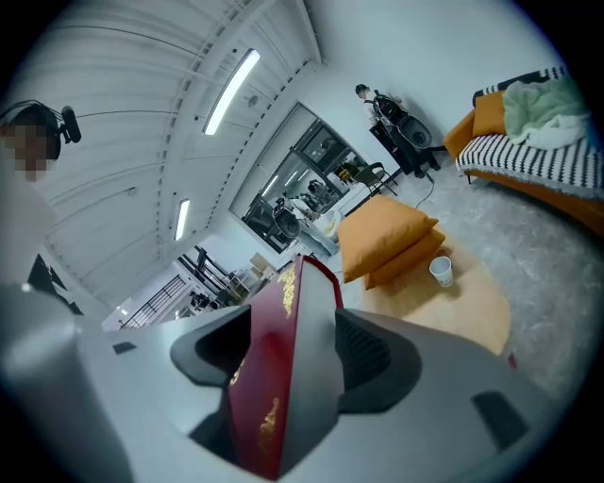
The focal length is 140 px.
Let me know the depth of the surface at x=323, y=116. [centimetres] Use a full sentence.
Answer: From where the picture was taken, the surface at x=323, y=116 is about 221.5cm away.
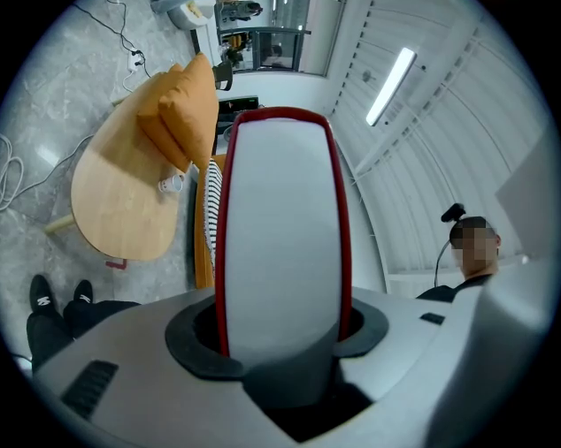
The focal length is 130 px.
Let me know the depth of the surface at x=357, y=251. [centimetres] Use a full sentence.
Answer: From where the picture was taken, the surface at x=357, y=251 is about 198.4cm away.
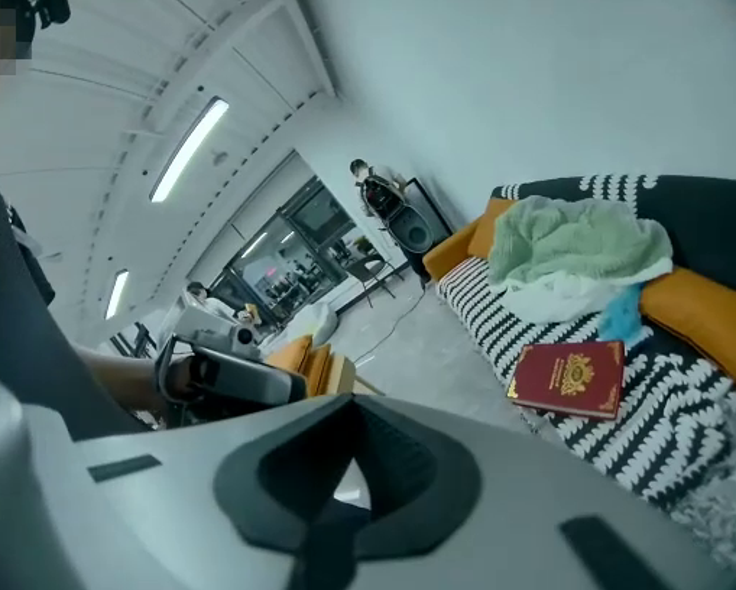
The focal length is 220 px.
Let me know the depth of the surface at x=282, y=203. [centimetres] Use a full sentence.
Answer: From where the picture was taken, the surface at x=282, y=203 is about 334.2cm away.
